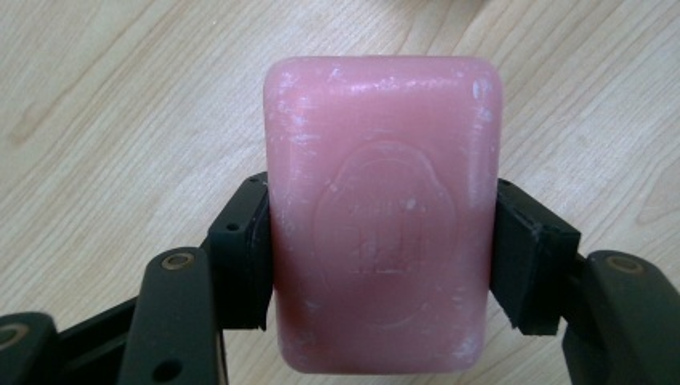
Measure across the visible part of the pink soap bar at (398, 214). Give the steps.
Real size: about 4.5 cm
Edges: (271, 214), (493, 214)
Apparent size = 493 - 271 = 222 px
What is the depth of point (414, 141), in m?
0.065
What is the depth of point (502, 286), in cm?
7.4
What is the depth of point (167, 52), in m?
0.144
